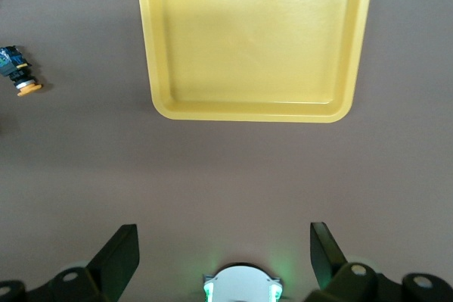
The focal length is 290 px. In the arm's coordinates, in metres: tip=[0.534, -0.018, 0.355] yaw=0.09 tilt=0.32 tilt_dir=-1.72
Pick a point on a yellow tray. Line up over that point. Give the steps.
Yellow tray: pixel (254, 26)
Going straight down, the gripper lands at: (250, 69)
Gap right in the image ≈ 0.005 m
Gap up in the image ≈ 0.069 m
Image right, in the arm's axes = (cos(yaw), sin(yaw)) = (cos(0.09), sin(0.09)) = (0.996, 0.090)
Image up, in the arm's axes = (-sin(yaw), cos(yaw)) = (-0.090, 0.996)
Move = gap right × image right + gap up × image up = 0.005 × (0.996, 0.090) + 0.069 × (-0.090, 0.996) = (-0.001, 0.069) m
Goal = tip + move = (0.534, -0.018) + (-0.001, 0.069) = (0.533, 0.051) m
Distance to move = √((-0.001)² + 0.069²) = 0.069 m
Lined up to begin with (within 0.02 m)? 0.069 ≥ 0.02, so no
